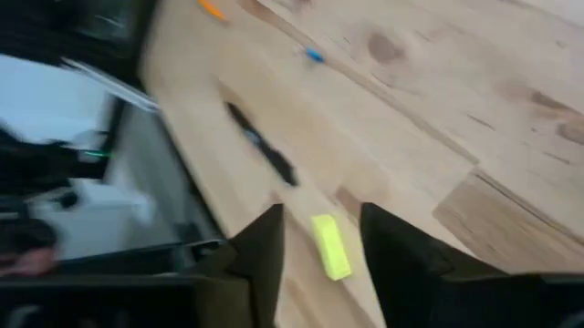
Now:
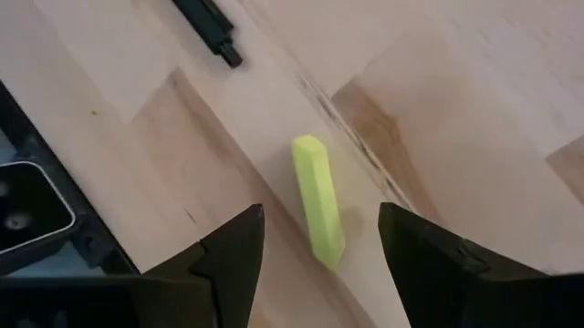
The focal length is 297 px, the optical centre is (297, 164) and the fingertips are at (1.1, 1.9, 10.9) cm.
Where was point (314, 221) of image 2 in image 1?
[325, 255]
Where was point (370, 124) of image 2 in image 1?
[352, 206]
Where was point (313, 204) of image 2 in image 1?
[324, 246]
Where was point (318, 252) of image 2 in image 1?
[327, 271]
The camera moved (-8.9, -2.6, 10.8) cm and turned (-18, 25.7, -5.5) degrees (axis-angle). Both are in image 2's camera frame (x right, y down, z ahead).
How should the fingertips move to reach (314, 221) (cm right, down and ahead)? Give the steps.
Match in image 1: (325, 255)
Lens distortion: small
Without the rotation = (325, 255) rotated by (18, -25.7, 5.5) degrees = (183, 156)
Shift in x = 183 - 314 = -131 px
Pixels from centre = 183 - 297 = -114 px
Depth = (focal length × move right - pixels from centre × move ahead) / shift = (297 × (-8.9) - (-114) × 10.8) / (-131) = (-2643.3 - (-1231.2)) / (-131) = -1412.1 / (-131) = 10.8 cm
Right of the camera = (x - centre x) × depth / focal length = (314 - 297) × 10.8 / 297 = 0.6 cm
Down from the camera = (y - centre y) × depth / focal length = (221 - 164) × 10.8 / 297 = 2.1 cm
Offset = (right, down, depth) - fingertips = (0.6, 2.1, 10.8) - (1.1, 1.9, 10.9) = (-0.5, 0.2, -0.1) cm
Would the fingertips close on that exact spot? yes
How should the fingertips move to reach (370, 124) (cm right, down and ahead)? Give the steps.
Match in image 1: (352, 206)
Lens distortion: small
Without the rotation = (352, 206) rotated by (18, -25.7, 5.5) degrees = (215, 109)
Shift in x = 215 - 370 = -155 px
Pixels from centre = 215 - 297 = -82 px
Depth = (focal length × move right - pixels from centre × move ahead) / shift = (297 × (-8.9) - (-82) × 10.8) / (-155) = (-2643.3 - (-885.6)) / (-155) = -1757.7 / (-155) = 11.3 cm
Right of the camera = (x - centre x) × depth / focal length = (370 - 297) × 11.3 / 297 = 2.8 cm
Down from the camera = (y - centre y) × depth / focal length = (124 - 164) × 11.3 / 297 = -1.5 cm
Offset = (right, down, depth) - fingertips = (2.8, -1.5, 11.3) - (1.1, 1.9, 10.9) = (1.7, -3.4, 0.4) cm
Would the fingertips close on that exact spot? no
